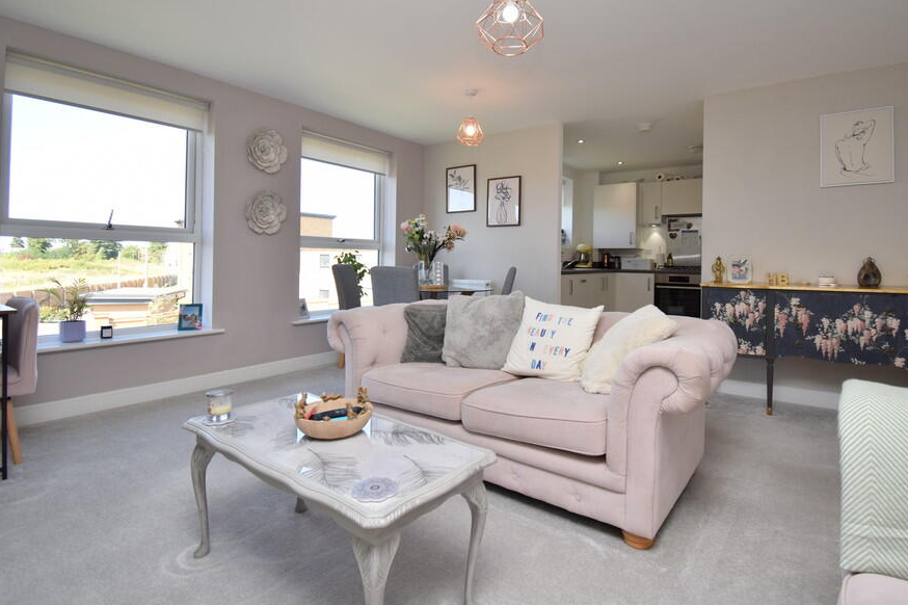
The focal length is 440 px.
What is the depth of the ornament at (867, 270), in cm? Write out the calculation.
Opposite edges: (870, 256), (870, 288)
Actual span: about 20.2 cm
Span in the image = 288 - 256 = 32 px
Depth = focal length * actual span / span in the image = 440 * 20.2 / 32 = 277.8 cm
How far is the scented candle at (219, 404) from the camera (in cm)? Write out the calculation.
Opposite edges: (219, 388), (219, 424)
Actual span: about 11.8 cm
Span in the image = 424 - 388 = 36 px
Depth = focal length * actual span / span in the image = 440 * 11.8 / 36 = 144.2 cm
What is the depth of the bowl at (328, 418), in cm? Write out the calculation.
Opposite edges: (293, 416), (372, 411)
Actual span: about 25.2 cm
Span in the image = sqrt((372 - 293)^2 + (416 - 411)^2) = 79 px
Depth = focal length * actual span / span in the image = 440 * 25.2 / 79 = 140.4 cm
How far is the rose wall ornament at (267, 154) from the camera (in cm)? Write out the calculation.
Opposite edges: (267, 128), (267, 174)
Actual span: about 38.5 cm
Span in the image = 174 - 128 = 46 px
Depth = focal length * actual span / span in the image = 440 * 38.5 / 46 = 368.3 cm
